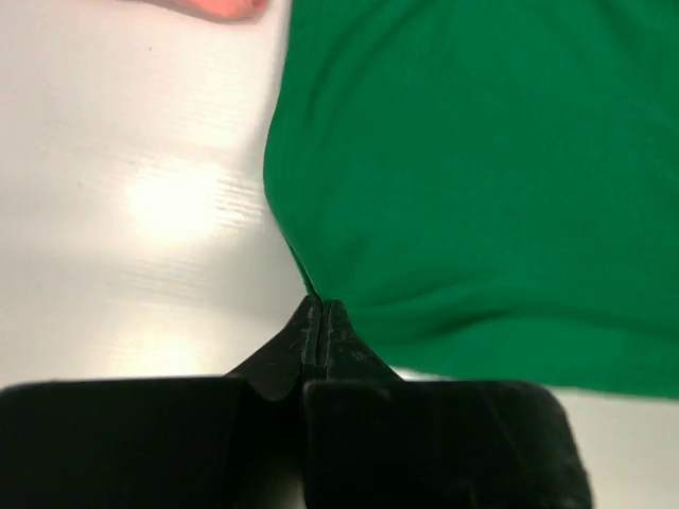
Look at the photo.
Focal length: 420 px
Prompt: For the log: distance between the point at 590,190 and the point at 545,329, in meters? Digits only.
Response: 0.114

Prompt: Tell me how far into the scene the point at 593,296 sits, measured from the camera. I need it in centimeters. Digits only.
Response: 33.1

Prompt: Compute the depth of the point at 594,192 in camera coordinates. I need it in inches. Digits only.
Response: 12.7

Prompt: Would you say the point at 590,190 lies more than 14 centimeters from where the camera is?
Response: yes

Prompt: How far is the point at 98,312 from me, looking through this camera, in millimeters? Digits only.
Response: 283

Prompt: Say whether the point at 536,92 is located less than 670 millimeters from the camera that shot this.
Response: yes

